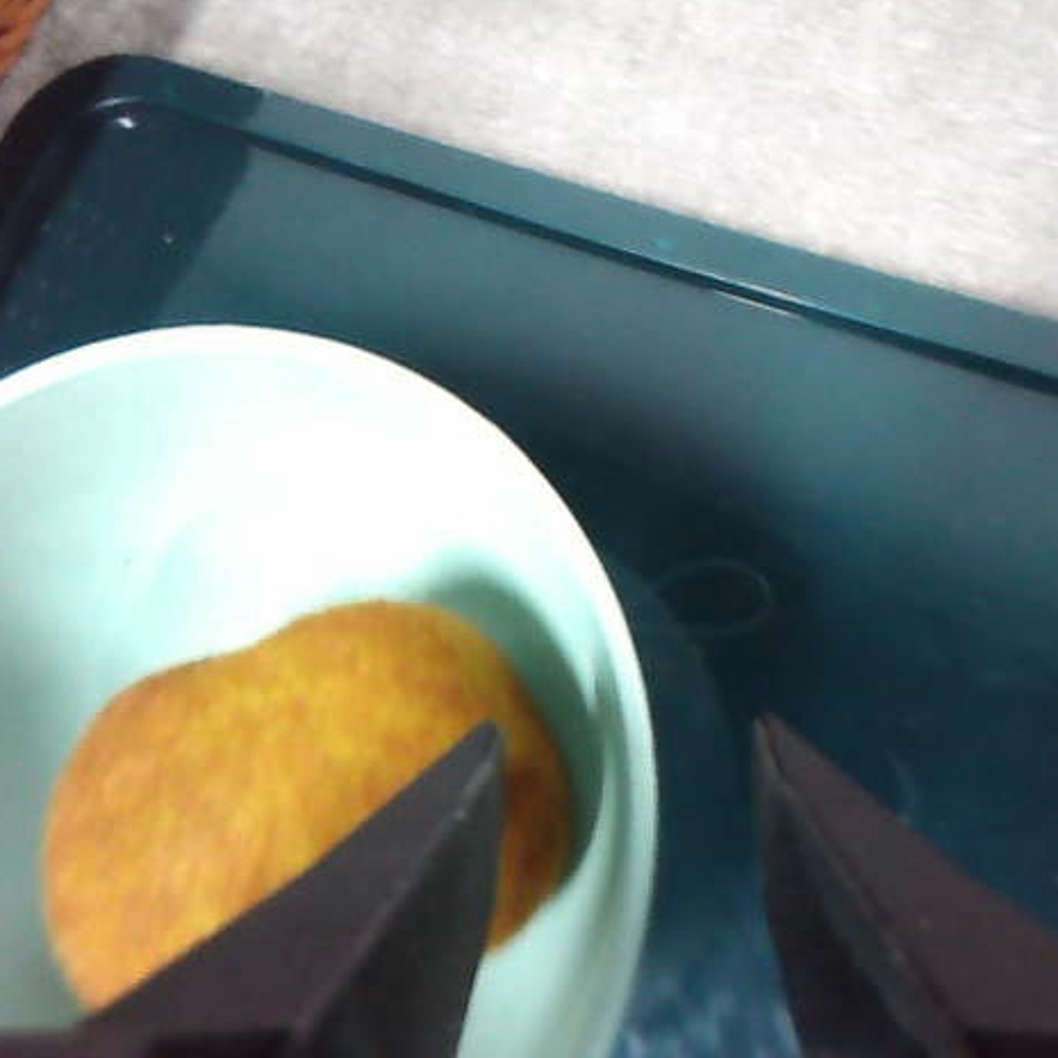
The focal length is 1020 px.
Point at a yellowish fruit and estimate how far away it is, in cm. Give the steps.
Pixel: (267, 788)
Edge pixels: (46, 830), (560, 757)
Size in the image = √((560 − 46)² + (830 − 757)²) = 519 px
True size ≈ 7.0 cm
Depth = focal length × true size / size in the image = 1020 × 7.0 / 519 = 13.8 cm
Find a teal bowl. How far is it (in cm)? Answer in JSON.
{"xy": [153, 490], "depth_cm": 16.1}
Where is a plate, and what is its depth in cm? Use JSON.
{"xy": [970, 558], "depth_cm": 16.6}
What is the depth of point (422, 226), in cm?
19.7
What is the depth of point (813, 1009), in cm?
9.8
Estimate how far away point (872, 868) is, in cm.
8.6
